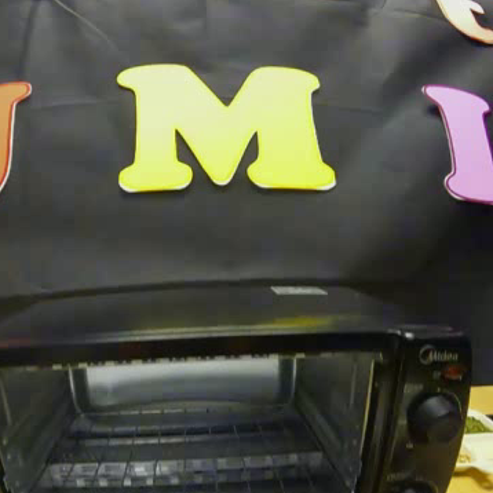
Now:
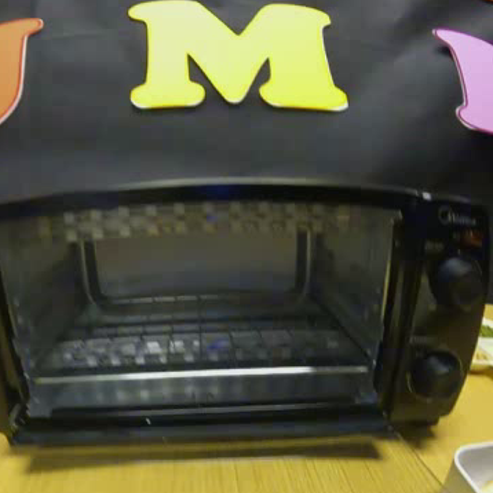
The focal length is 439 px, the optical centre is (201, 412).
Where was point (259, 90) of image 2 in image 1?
[247, 170]
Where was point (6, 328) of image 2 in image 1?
out of view
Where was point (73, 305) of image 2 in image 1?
[62, 420]
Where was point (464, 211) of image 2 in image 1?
[446, 346]
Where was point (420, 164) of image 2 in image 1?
[408, 244]
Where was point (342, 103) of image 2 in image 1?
[330, 182]
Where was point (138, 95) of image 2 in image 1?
[126, 178]
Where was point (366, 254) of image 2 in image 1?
[348, 383]
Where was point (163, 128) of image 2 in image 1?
[151, 214]
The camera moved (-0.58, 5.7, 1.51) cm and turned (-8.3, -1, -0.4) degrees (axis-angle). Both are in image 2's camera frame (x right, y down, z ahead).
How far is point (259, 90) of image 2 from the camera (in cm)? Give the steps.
In image 1: (247, 170)
Lens distortion: too large to triangulate
Depth by eye ≈ 45.6 cm
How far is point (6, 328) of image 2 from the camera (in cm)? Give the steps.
In image 1: out of view, so can't triangulate
Depth by eye ≈ 24.4 cm
